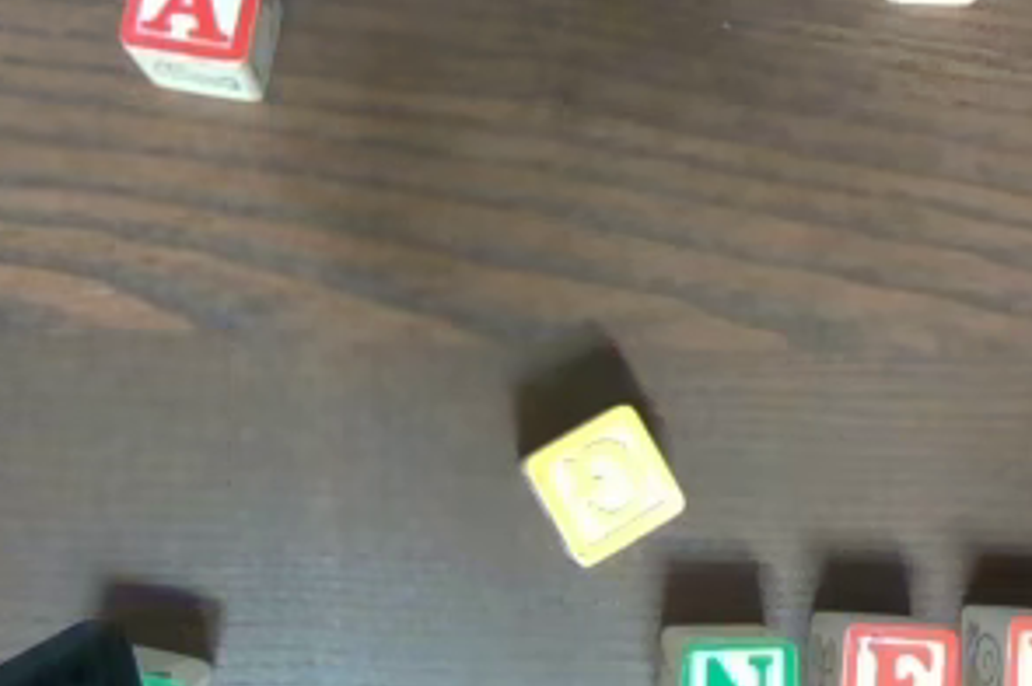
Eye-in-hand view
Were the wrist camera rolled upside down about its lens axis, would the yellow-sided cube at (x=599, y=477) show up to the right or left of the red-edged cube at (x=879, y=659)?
Right
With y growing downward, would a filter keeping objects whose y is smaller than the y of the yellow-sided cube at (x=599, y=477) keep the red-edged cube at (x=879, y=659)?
No
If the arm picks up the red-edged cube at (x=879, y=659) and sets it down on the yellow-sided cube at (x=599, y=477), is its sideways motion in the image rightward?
No
